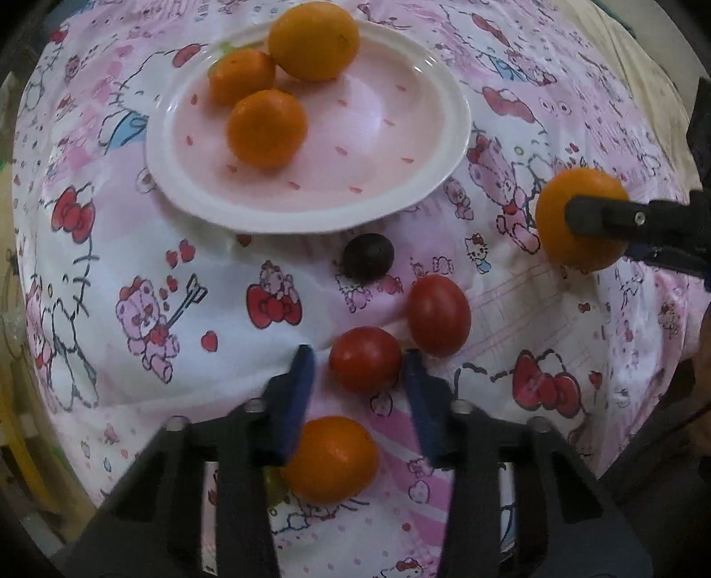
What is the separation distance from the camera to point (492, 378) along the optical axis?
132 millimetres

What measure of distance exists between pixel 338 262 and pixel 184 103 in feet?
0.494

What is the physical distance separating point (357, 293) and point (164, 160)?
0.420 ft

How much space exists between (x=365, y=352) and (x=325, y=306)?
31 mm

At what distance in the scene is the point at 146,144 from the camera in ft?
0.343

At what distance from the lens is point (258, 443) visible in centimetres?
6.4

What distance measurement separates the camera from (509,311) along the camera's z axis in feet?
0.460

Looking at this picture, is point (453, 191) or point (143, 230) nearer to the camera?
point (143, 230)

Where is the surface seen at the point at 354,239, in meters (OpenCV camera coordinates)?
(-0.001, -0.022, 0.129)

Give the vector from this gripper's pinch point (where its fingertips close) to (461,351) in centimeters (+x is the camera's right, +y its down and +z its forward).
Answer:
(5.5, -0.1, 0.2)

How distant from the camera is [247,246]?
0.124 metres

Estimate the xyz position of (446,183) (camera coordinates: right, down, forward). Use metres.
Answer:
(0.054, -0.062, 0.151)

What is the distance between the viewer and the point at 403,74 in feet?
0.507

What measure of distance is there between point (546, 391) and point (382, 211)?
0.465ft

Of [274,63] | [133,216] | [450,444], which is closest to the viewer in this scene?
[450,444]

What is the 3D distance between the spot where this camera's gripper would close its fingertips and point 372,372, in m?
0.021

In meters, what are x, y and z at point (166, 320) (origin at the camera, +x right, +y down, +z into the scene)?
(-0.092, 0.017, 0.108)

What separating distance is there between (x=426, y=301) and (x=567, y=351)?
11.3 centimetres

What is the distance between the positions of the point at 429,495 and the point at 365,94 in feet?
0.808

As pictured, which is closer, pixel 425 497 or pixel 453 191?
pixel 425 497

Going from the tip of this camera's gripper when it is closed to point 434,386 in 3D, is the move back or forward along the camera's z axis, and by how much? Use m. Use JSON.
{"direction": "back", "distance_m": 0.039}

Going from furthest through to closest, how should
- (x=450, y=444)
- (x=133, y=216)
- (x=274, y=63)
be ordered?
(x=274, y=63) > (x=133, y=216) > (x=450, y=444)

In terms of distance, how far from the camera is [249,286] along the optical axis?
4.89 inches

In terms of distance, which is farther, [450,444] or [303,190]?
[303,190]

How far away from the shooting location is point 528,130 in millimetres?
161

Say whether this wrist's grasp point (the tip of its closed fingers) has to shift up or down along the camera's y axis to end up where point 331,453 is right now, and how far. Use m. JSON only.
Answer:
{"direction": "down", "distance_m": 0.030}

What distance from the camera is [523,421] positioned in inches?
4.78
